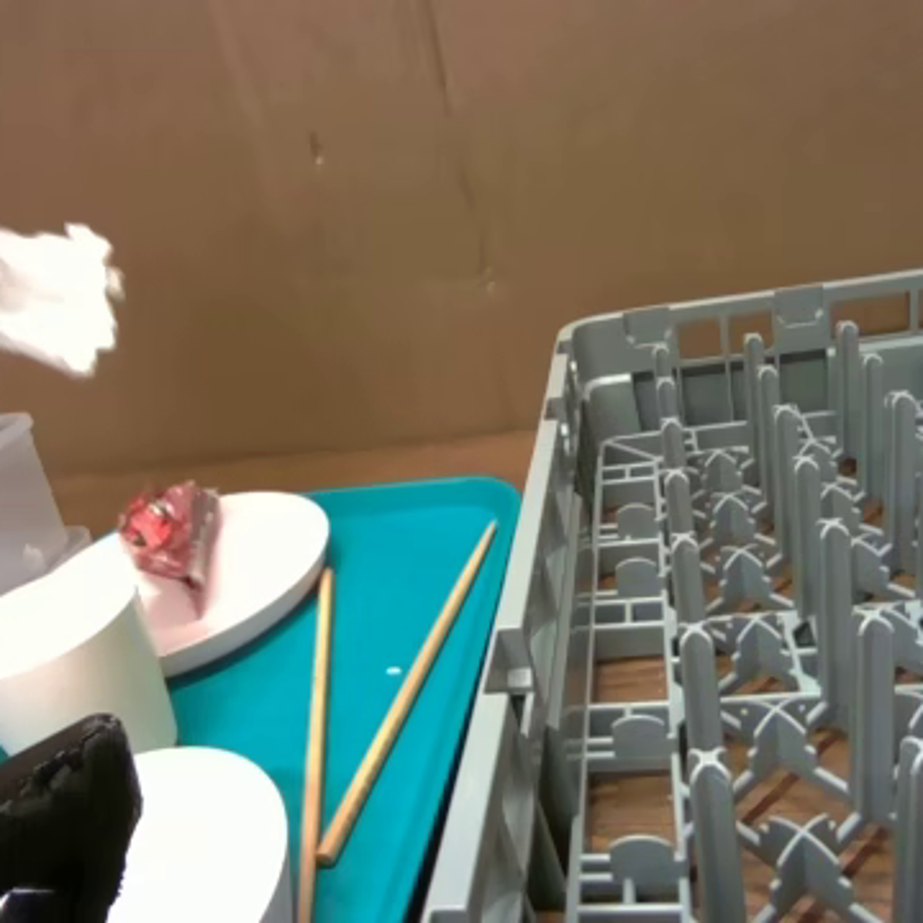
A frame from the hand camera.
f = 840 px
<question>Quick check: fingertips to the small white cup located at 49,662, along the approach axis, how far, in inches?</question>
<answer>7.0 in</answer>
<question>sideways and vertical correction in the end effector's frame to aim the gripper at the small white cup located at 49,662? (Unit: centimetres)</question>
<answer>18.2 cm to the left, 12.9 cm down</answer>
